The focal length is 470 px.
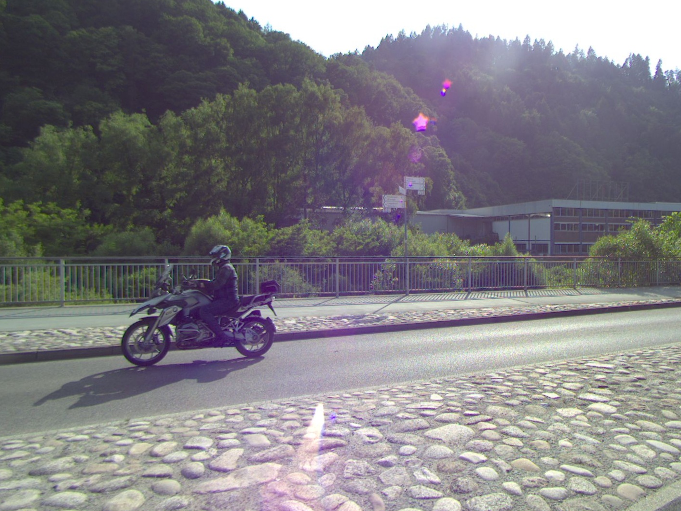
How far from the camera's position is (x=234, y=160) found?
2662 inches

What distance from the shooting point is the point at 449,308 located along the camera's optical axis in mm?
12228

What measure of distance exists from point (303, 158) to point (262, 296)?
69261mm

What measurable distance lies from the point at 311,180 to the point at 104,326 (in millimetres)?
65216

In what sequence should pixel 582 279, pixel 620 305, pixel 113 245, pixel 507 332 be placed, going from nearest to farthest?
1. pixel 507 332
2. pixel 620 305
3. pixel 582 279
4. pixel 113 245

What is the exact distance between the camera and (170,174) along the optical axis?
69.2m

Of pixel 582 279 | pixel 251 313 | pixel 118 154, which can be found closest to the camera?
pixel 251 313

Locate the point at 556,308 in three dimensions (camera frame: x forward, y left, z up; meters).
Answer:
(12.22, -5.76, -1.35)

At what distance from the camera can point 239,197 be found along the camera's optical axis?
68.2m

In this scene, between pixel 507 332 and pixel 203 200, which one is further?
pixel 203 200

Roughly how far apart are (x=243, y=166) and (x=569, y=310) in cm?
5969

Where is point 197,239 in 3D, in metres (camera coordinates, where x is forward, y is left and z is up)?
(43.07, 12.48, 1.35)

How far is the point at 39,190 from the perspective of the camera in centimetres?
6742

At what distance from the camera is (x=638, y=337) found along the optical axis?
340 inches

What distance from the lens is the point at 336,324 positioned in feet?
32.0

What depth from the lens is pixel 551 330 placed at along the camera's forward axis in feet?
31.2

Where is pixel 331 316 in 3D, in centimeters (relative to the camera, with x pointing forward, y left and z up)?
(1070, 18, -130)

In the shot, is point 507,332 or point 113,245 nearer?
point 507,332

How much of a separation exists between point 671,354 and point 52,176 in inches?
2840

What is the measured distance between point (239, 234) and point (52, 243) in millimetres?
14821

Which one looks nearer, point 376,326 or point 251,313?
point 251,313

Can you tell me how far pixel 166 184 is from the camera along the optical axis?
7179cm

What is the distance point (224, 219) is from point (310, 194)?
27.9 m
